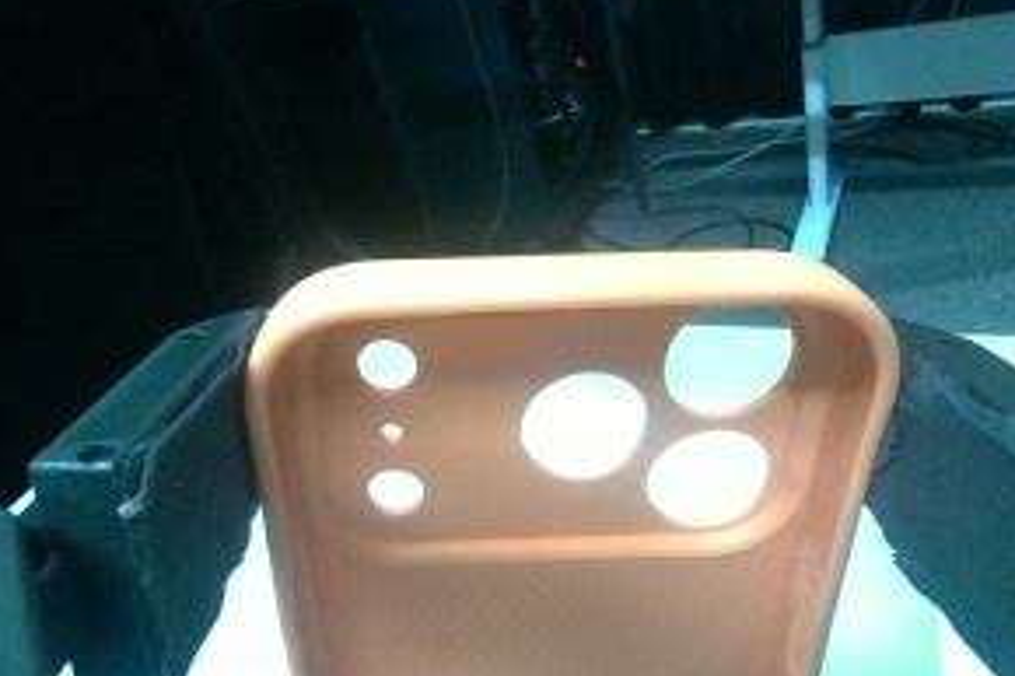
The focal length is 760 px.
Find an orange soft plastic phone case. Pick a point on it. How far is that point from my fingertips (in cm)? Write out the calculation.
Where the fingertips would meet: pixel (541, 360), depth ≈ 11.2 cm
Orange soft plastic phone case: pixel (526, 600), depth ≈ 9.9 cm
Forward = object depth - fingertip depth = 9.9 - 11.2 = -1.3 cm
Right of the fingertips ≈ -0.3 cm
Down from the fingertips ≈ 3.1 cm
Total distance = √(forward² + right² + down²) = √((-1.3)² + (-0.3)² + 3.1²) = 3.4 cm
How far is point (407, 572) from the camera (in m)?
0.097
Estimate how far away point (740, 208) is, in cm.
182.2
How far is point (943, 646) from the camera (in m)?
0.289
